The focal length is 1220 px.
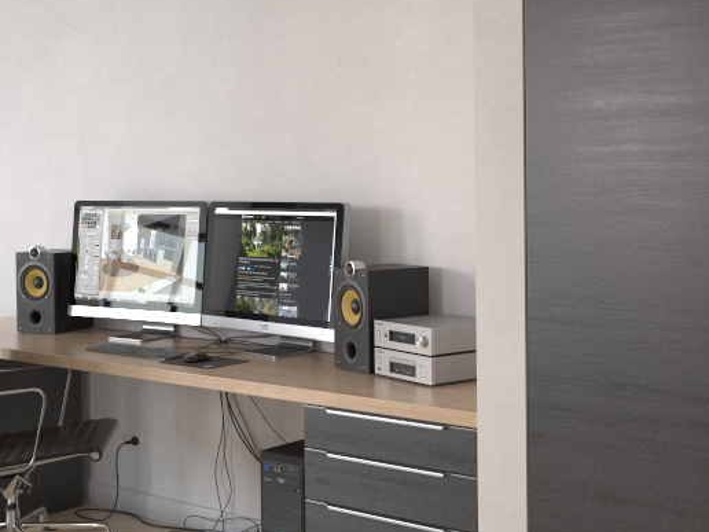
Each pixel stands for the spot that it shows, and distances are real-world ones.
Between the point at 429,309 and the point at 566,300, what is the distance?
3.50 ft

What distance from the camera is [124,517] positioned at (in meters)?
5.03

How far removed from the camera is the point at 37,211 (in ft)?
17.7

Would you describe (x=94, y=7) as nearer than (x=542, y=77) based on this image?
No

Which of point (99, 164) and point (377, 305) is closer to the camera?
point (377, 305)

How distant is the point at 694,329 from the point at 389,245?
1503mm

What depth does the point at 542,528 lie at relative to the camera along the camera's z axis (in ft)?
10.2

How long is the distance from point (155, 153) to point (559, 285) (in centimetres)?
231

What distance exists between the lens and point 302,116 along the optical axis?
435 cm

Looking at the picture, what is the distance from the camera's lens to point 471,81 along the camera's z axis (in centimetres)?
387

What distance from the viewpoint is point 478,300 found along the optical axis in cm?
318

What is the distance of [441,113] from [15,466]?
71.8 inches

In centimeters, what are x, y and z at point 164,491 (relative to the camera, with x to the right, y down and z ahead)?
(-76, 90, 496)

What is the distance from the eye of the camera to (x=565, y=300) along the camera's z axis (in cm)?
302

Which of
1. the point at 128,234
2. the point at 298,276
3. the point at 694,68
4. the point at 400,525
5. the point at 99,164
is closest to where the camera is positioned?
the point at 694,68

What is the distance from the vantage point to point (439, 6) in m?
3.93

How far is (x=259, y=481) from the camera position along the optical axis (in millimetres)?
4608

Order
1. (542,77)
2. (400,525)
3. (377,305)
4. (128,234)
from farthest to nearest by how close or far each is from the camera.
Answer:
(128,234)
(377,305)
(400,525)
(542,77)

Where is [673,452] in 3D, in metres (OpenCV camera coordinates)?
(0.75, 0.44, 2.86)

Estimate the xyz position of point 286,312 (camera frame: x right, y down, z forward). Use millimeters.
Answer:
(-233, 159, 4221)

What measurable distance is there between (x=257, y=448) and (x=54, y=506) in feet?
3.45

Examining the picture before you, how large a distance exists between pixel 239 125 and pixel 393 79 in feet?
2.45

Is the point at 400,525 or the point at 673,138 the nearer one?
the point at 673,138
